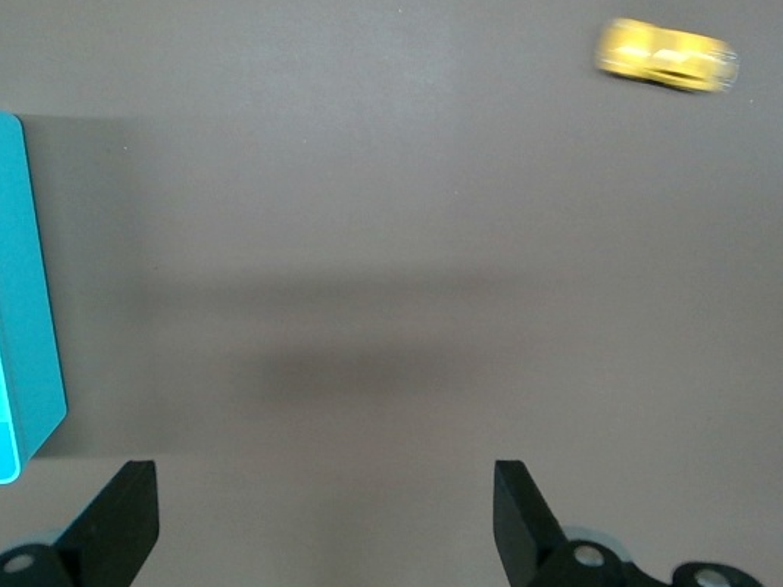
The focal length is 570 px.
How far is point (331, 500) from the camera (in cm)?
60.3
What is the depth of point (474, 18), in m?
0.52
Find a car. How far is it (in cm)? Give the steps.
Pixel: (642, 50)
Opposite edges: (599, 41), (737, 71)
Size in the image = √((737 - 599)² + (71 - 41)²) = 141 px
Real size ≈ 13.7 cm
Distance = focal length × real size / size in the image = 570 × 13.7 / 141 = 55.4 cm
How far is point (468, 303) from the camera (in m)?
0.57
